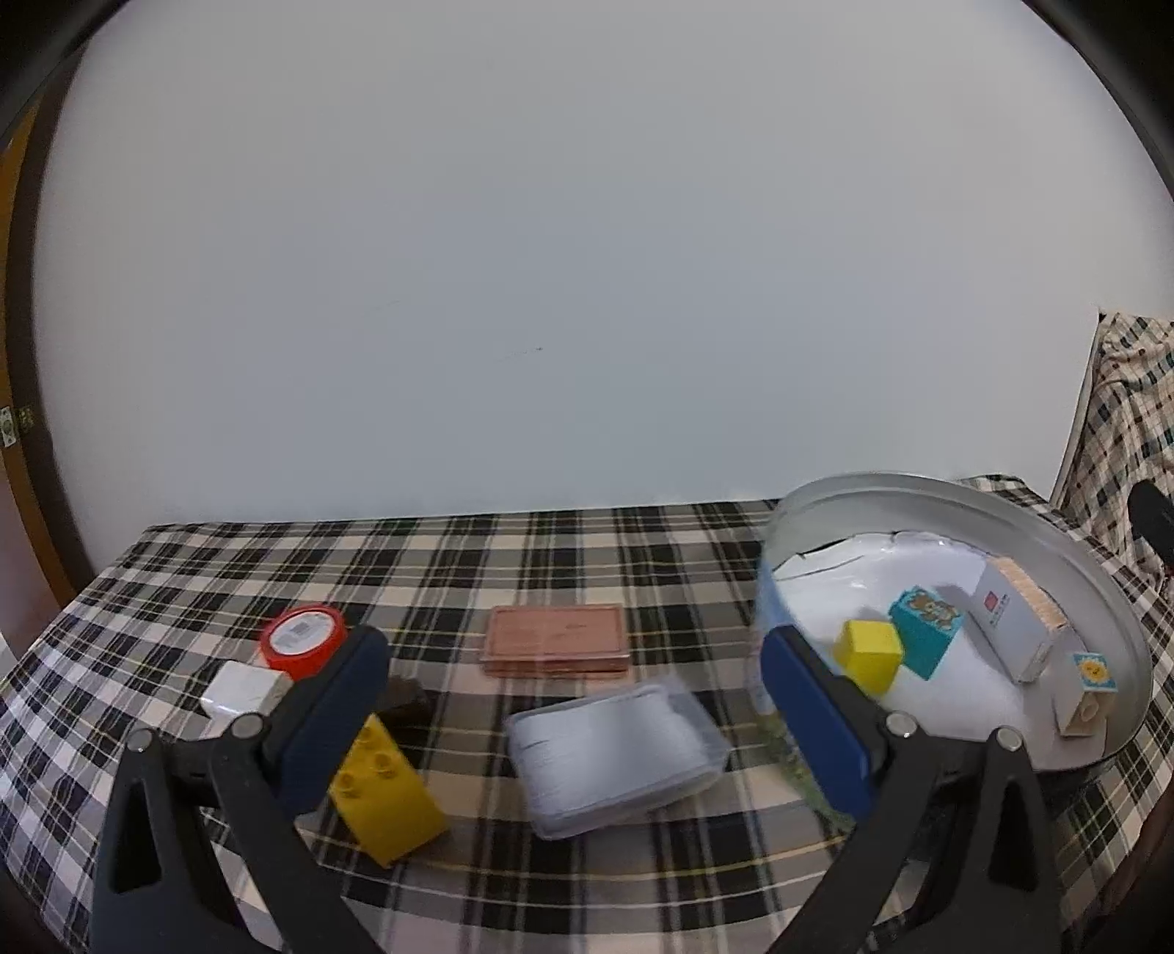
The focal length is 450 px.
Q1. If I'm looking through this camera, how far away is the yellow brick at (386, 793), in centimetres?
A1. 11.7 cm.

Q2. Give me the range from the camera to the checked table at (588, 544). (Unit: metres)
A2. 0.338 m.

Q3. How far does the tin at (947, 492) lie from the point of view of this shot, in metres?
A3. 0.265 m.

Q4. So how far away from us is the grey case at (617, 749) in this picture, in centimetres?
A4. 15.6 cm.

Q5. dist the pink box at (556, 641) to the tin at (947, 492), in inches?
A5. 12.3 in.

